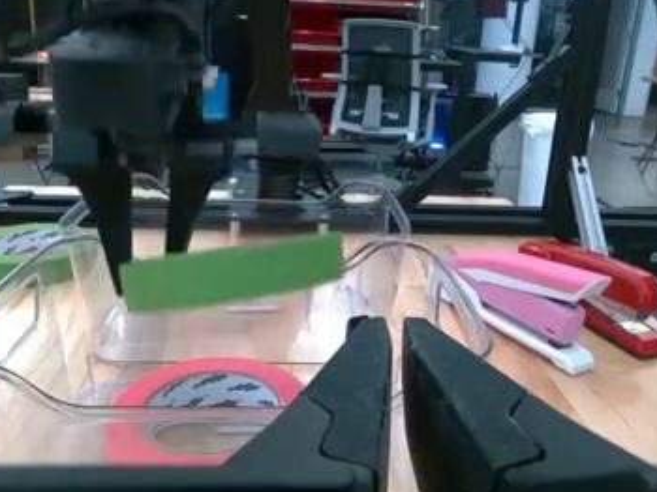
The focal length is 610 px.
State whether the pink stapler located at (528, 288) appears left or right of the gripper.
=> right
State whether the green tape located at (152, 286) appears left or right of the gripper.
=> left
The green tape located at (152, 286): still ahead of the fingertips after they advance 0.3 m in the direction they face?
=> no
